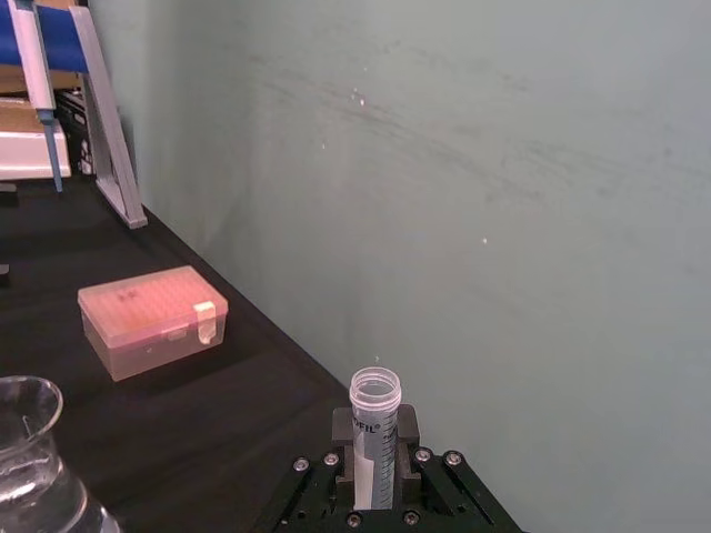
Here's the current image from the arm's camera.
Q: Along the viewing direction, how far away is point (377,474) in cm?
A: 15.2 centimeters.
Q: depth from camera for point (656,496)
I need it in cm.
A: 60.8 centimeters.
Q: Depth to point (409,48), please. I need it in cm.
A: 69.3 centimeters.
